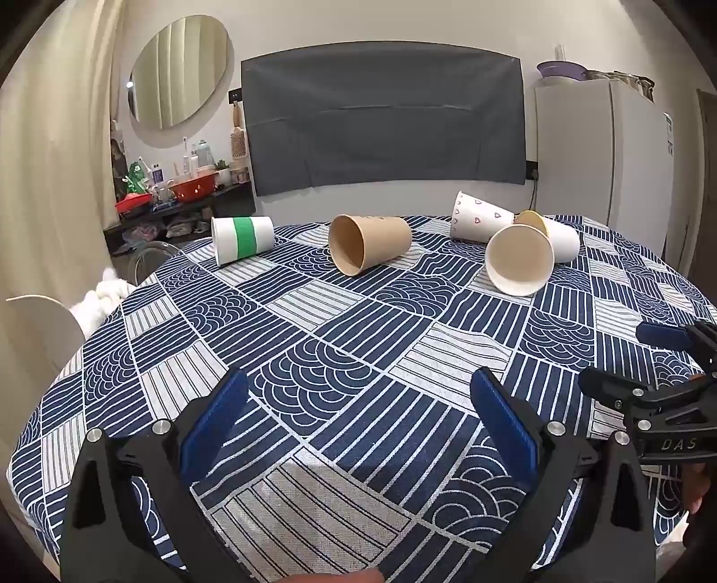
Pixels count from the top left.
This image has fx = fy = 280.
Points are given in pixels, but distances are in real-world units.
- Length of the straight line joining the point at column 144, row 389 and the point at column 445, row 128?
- approximately 114.2 centimetres
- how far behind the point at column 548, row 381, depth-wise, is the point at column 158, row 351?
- approximately 5.4 centimetres
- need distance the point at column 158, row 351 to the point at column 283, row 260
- approximately 21.2 centimetres
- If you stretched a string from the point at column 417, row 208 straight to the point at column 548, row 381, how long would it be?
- approximately 100.1 centimetres
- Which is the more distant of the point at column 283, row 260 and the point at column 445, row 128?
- the point at column 445, row 128
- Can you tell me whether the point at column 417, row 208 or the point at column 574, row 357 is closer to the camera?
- the point at column 574, row 357
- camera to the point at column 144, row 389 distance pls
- approximately 16.6 centimetres
